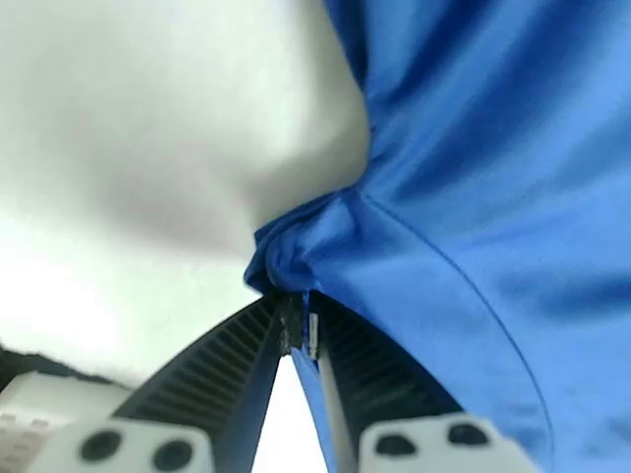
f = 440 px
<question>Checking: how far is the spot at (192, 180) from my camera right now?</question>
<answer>12.3 centimetres from the camera.</answer>
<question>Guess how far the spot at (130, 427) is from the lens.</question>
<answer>I'd estimate 7.5 centimetres.</answer>
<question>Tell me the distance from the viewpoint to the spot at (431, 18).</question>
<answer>Maybe 9.9 centimetres.</answer>
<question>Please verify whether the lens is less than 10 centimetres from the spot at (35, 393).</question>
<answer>No</answer>
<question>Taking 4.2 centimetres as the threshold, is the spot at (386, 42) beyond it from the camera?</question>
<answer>Yes</answer>
